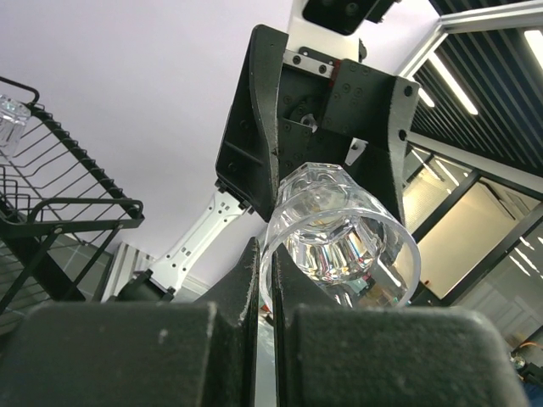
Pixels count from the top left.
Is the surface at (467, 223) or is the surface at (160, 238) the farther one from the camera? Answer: The surface at (467, 223)
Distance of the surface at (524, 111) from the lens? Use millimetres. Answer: 3197 mm
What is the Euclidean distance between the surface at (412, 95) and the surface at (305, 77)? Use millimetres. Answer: 78 mm
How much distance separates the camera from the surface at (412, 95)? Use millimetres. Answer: 235 mm
